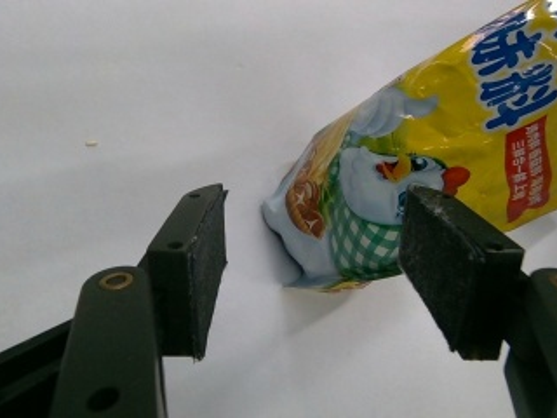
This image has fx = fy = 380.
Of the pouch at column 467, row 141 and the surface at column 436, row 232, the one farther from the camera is the pouch at column 467, row 141.
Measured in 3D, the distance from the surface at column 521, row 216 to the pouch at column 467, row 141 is 36 millimetres.
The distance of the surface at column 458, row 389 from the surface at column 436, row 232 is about 179 millimetres.
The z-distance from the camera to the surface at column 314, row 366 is 183 millimetres.
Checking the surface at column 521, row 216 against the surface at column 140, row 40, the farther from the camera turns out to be the surface at column 140, row 40.
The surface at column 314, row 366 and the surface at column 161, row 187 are 114 millimetres apart.
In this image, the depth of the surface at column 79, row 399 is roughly 46 millimetres.
